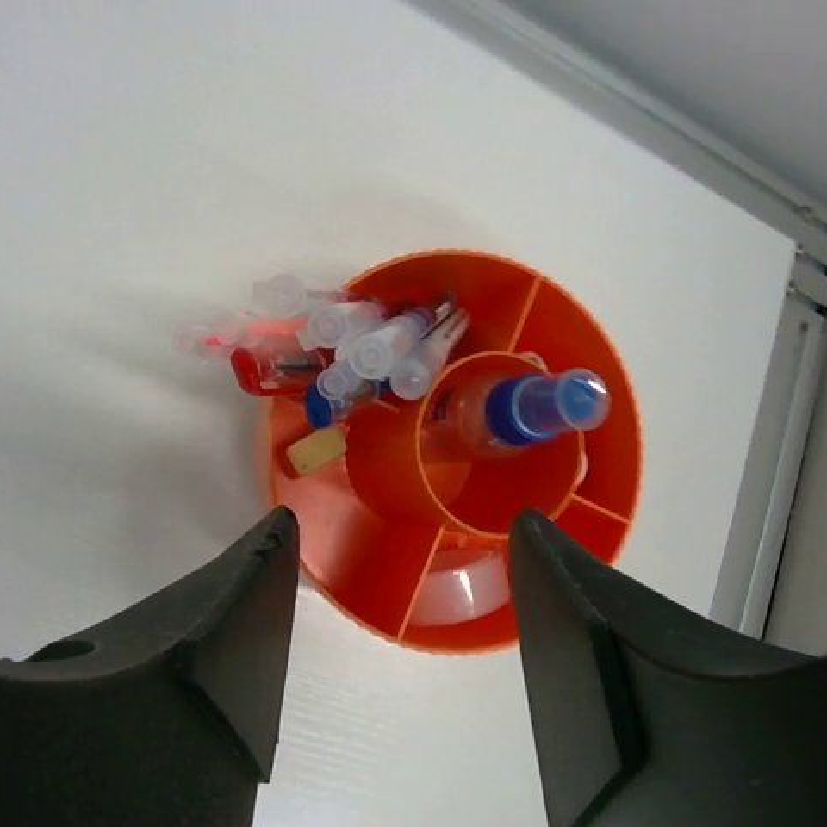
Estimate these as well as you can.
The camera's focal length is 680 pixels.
If both were the same real size, which would look smaller in the photo: the blue-capped bottle at pixel x=524, y=412 or the side rail at pixel x=793, y=345?
(1) the blue-capped bottle
(2) the side rail

2

If something were placed exactly halfway between the blue-capped bottle at pixel x=524, y=412 and the side rail at pixel x=793, y=345, would it appear to the left of the blue-capped bottle at pixel x=524, y=412?
(1) yes
(2) no

2

To drag the blue-capped bottle at pixel x=524, y=412 away from the side rail at pixel x=793, y=345, should I pull it leftward in the picture?
(1) no
(2) yes

2

